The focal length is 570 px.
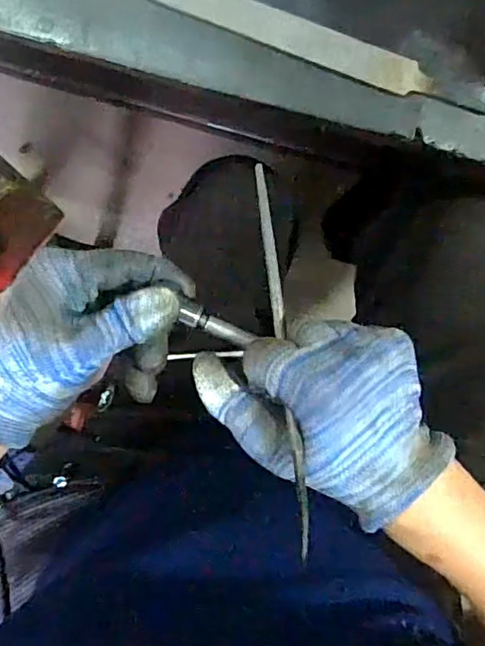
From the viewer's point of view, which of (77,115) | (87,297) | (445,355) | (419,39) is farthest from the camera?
(77,115)

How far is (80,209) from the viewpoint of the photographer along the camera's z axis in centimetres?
97.3

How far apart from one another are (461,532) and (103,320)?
205mm

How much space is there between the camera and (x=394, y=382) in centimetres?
27.5

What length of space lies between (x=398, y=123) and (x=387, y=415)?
8.15 inches

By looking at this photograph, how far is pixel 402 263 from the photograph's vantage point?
495 mm

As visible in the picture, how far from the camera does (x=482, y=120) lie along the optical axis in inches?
14.73

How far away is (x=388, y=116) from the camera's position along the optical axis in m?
0.375

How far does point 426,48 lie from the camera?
36.6 centimetres

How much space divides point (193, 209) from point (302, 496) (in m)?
0.381

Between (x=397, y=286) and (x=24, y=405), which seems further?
(x=397, y=286)

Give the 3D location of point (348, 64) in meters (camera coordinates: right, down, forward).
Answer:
(0.071, -0.173, 0.372)

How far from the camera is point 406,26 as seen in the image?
14.31 inches

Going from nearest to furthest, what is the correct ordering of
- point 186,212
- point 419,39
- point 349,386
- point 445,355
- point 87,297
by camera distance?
point 349,386, point 87,297, point 419,39, point 445,355, point 186,212

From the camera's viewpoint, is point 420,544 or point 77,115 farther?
point 77,115

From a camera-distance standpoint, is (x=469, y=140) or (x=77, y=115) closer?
(x=469, y=140)

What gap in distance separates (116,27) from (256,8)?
3.86 inches

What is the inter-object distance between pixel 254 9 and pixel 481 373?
0.322 meters

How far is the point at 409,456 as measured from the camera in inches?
11.28

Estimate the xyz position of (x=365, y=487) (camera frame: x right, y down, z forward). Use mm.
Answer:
(59, 79, 283)

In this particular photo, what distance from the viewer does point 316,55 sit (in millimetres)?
374

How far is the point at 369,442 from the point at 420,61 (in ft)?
0.832

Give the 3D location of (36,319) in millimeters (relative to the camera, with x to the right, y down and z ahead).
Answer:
(-100, -2, 268)
